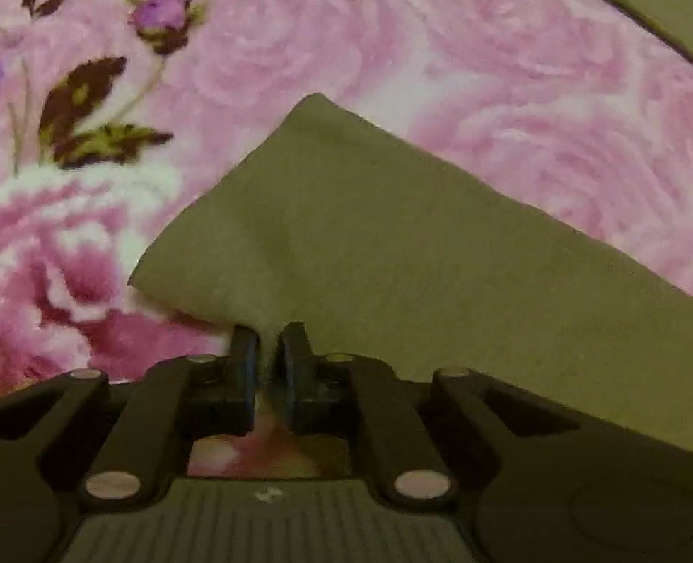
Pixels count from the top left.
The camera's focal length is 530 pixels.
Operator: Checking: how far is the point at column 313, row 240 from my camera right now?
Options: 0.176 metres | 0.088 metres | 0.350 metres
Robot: 0.176 metres
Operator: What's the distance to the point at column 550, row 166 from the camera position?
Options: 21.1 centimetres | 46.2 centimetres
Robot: 21.1 centimetres
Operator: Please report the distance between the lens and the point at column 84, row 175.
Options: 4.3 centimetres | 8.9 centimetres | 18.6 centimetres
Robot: 18.6 centimetres
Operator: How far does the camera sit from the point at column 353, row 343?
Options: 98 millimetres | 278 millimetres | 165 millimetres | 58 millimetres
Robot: 165 millimetres
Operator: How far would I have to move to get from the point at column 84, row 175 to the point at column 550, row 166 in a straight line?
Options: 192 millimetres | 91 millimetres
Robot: 192 millimetres
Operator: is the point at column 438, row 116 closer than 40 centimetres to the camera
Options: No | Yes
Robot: Yes
